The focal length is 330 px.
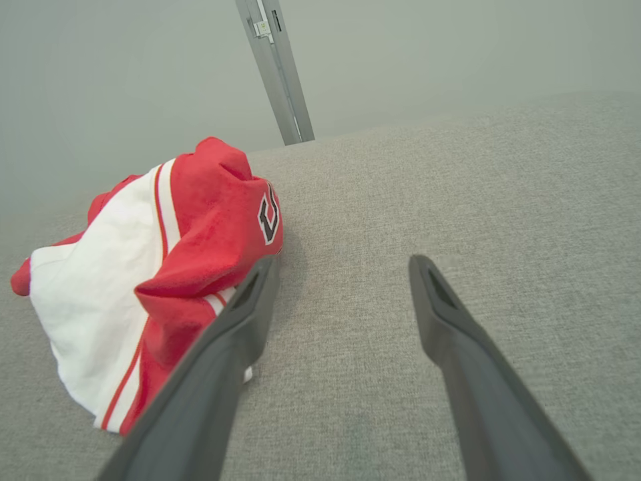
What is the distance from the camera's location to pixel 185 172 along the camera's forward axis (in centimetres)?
17.2

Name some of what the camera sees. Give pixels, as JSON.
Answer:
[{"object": "garment", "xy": [171, 253]}]

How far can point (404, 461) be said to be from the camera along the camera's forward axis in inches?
5.36

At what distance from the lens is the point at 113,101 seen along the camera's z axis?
0.679m

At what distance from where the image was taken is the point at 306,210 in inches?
11.05

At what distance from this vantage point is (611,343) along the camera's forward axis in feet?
0.484

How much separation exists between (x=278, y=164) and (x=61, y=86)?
60.8cm

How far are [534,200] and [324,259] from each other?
0.511 feet

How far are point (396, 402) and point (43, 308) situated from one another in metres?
0.189

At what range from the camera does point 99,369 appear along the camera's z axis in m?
0.162

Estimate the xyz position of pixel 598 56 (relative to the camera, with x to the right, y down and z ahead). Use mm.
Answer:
(491, -326, 543)

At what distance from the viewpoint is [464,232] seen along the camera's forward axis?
0.715 ft

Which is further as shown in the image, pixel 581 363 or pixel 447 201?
pixel 447 201

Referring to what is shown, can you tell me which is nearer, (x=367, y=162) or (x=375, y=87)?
(x=367, y=162)

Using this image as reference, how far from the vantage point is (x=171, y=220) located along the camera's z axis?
0.564 feet

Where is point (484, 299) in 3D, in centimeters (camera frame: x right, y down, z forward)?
(9.1, 3.3, 17.8)

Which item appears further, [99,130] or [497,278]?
[99,130]

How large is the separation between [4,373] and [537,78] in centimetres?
81.8
